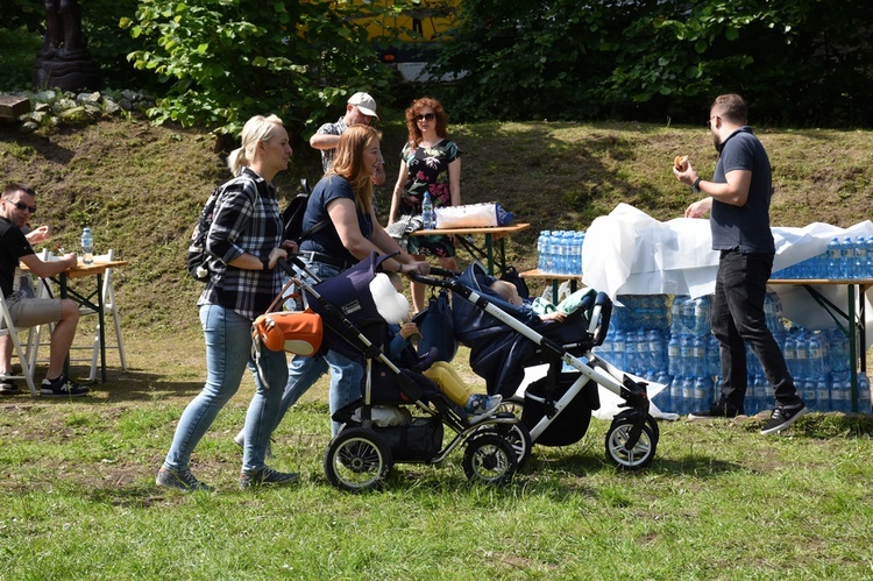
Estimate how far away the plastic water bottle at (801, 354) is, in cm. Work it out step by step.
Opposite edges: (801, 332), (802, 378)
True span ≈ 28.3 cm
Span in the image = √((802 - 801)² + (378 - 332)²) = 46 px
Focal length ≈ 2100 px
Depth = focal length · true span / span in the image = 2100 · 28.3 / 46 = 1292.0 cm
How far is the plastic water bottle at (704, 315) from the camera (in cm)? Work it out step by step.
Opposite edges: (703, 296), (702, 336)
True span ≈ 24.7 cm
Span in the image = √((703 - 702)² + (336 - 296)²) = 40 px
Depth = focal length · true span / span in the image = 2100 · 24.7 / 40 = 1296.8 cm
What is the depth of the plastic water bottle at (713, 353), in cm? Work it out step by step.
Opposite edges: (712, 335), (715, 376)
True span ≈ 25.7 cm
Span in the image = √((715 - 712)² + (376 - 335)²) = 41 px
Depth = focal length · true span / span in the image = 2100 · 25.7 / 41 = 1316.3 cm
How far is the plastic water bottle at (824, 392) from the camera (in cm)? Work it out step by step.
Opposite edges: (822, 378), (824, 412)
True span ≈ 20.6 cm
Span in the image = √((824 - 822)² + (412 - 378)²) = 34 px
Depth = focal length · true span / span in the image = 2100 · 20.6 / 34 = 1272.4 cm
